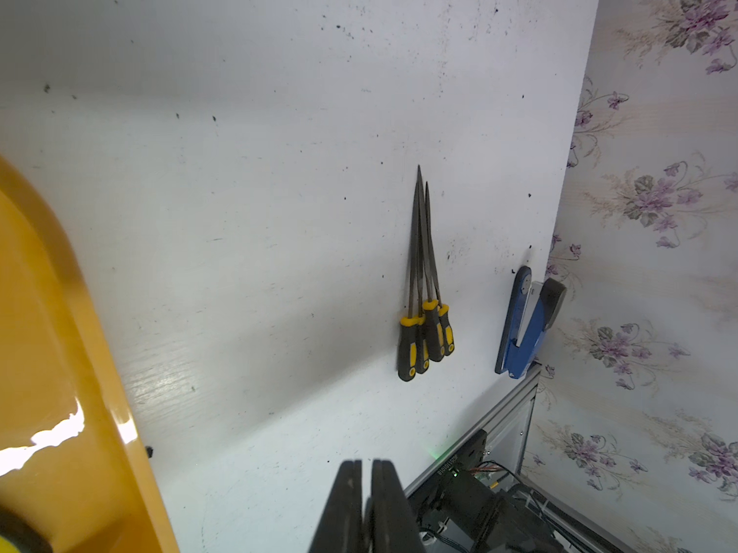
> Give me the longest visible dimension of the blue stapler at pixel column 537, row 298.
It's 14.0 cm long.
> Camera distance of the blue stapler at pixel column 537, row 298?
Its depth is about 46.8 cm.
